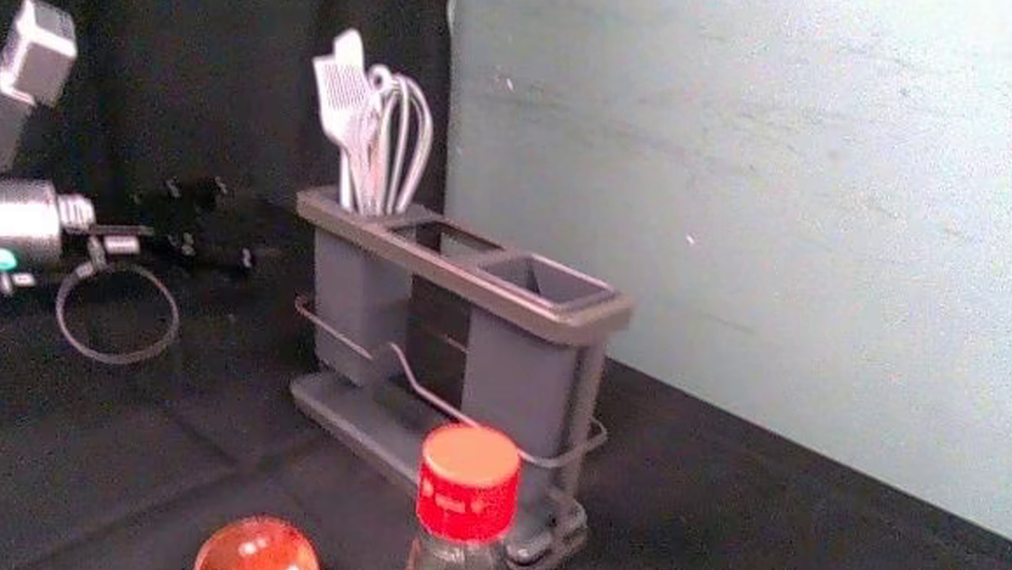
Width-wise, the red cap comes in at 2.8 centimetres.
The camera sees the red cap at a depth of 19.4 centimetres.
